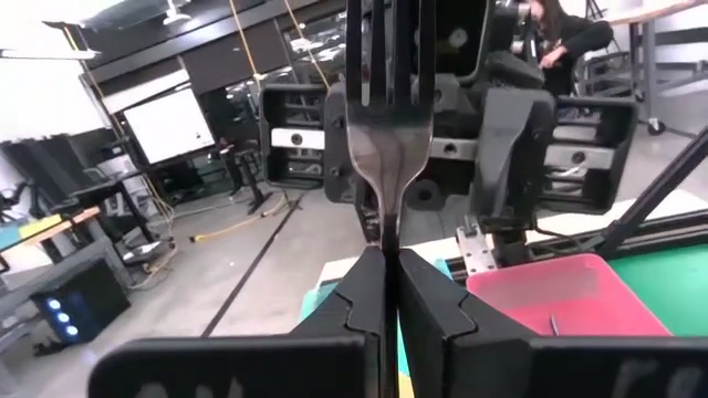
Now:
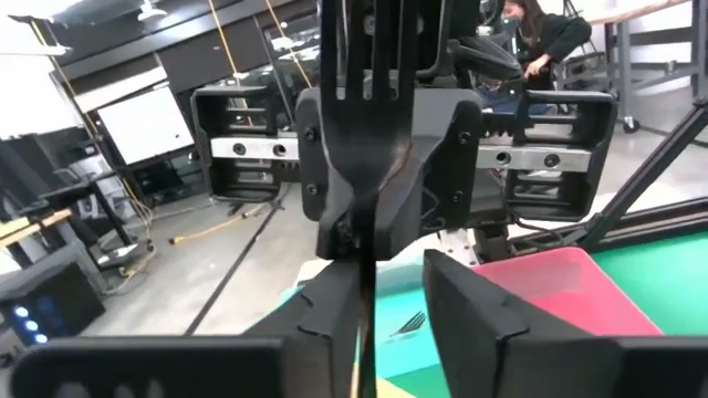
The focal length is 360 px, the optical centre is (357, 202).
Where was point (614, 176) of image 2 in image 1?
[635, 182]
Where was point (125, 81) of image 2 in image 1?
[150, 83]
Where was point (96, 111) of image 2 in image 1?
[122, 112]
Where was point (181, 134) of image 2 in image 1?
[202, 134]
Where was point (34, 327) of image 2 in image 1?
[66, 319]
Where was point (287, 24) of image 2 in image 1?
[305, 26]
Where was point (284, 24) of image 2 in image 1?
[303, 26]
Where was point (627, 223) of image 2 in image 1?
[645, 231]
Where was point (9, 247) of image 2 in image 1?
[42, 242]
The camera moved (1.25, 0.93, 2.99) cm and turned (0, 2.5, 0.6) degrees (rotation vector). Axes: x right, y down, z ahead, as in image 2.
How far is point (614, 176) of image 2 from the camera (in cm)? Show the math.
Same point in image 1: (635, 182)
Lens distortion: small
Without the rotation = (635, 182) rotated by (0, -2.5, -0.6) degrees = (611, 180)
Shift in y = 180 - 176 = 4 px, too small to triangulate
Estimated depth ~ 255.4 cm
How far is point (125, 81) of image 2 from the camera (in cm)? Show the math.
Same point in image 1: (150, 83)
Lens distortion: small
Without the rotation = (150, 83) rotated by (0, -2.5, -0.6) degrees = (127, 82)
Shift in x = 127 - 125 = 2 px, too small to triangulate
Estimated depth ~ 450.4 cm
